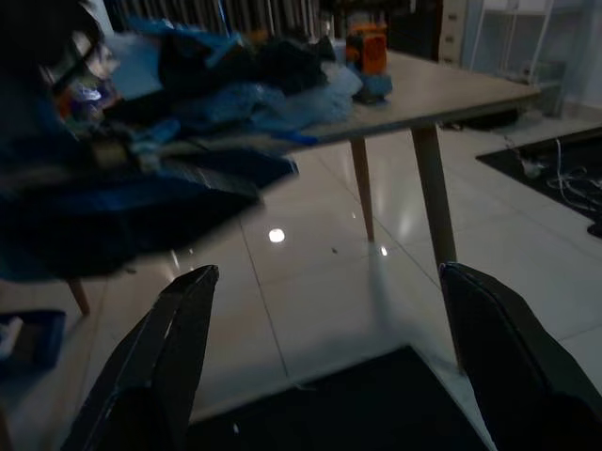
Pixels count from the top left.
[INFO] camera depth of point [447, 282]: 0.106 m
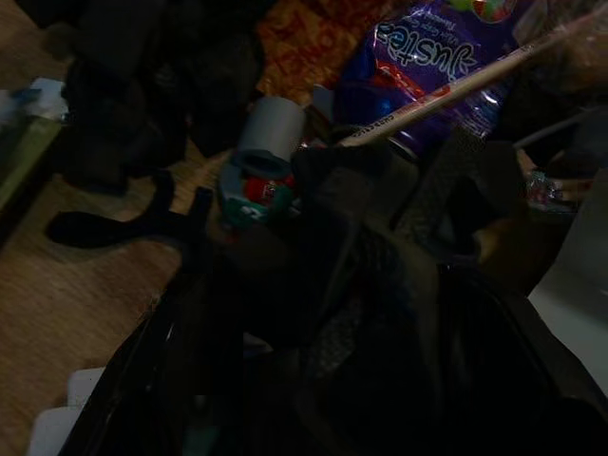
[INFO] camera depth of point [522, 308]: 0.077 m
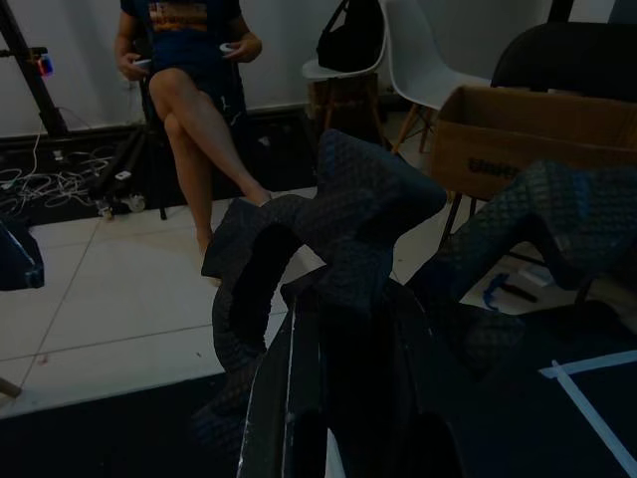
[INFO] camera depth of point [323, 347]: 0.077 m
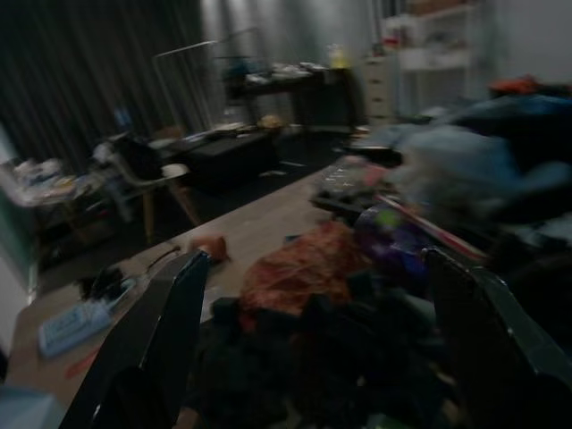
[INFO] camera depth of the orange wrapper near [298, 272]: 0.347 m
